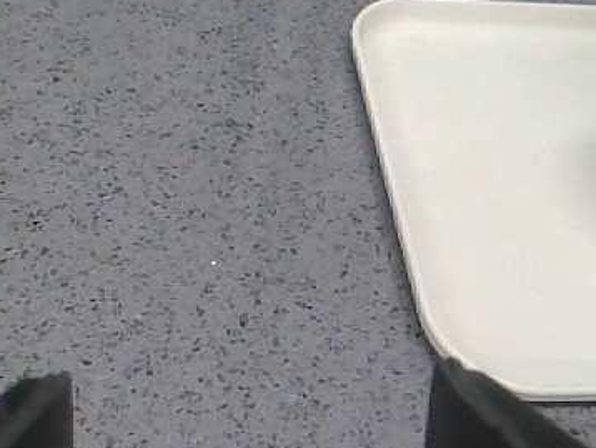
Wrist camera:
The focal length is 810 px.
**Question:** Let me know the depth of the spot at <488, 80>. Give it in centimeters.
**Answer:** 39.3 cm

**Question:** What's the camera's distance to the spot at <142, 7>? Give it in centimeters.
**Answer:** 39.1 cm

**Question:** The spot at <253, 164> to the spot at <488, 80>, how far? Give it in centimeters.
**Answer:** 12.9 cm

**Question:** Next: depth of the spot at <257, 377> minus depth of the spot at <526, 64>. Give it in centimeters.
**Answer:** -13.6 cm

